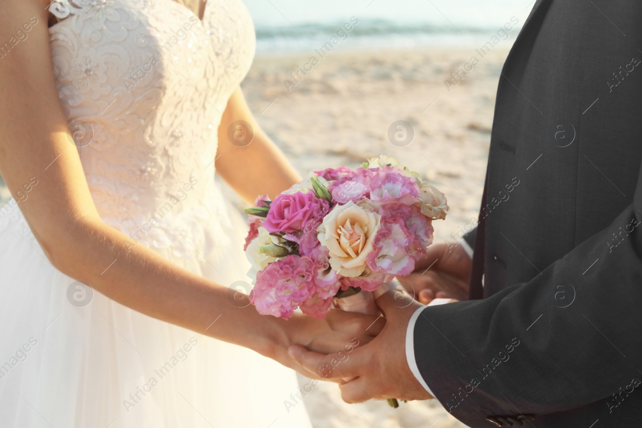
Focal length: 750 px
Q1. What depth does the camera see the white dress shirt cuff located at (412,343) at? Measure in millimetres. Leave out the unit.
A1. 773

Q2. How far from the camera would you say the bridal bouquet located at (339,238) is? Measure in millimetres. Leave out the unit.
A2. 721

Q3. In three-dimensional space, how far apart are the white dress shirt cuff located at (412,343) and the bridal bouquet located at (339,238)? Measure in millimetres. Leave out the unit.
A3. 144

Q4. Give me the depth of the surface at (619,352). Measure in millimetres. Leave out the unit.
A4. 666

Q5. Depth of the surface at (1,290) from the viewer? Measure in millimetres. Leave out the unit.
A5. 912

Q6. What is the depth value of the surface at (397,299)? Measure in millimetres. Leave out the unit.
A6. 833

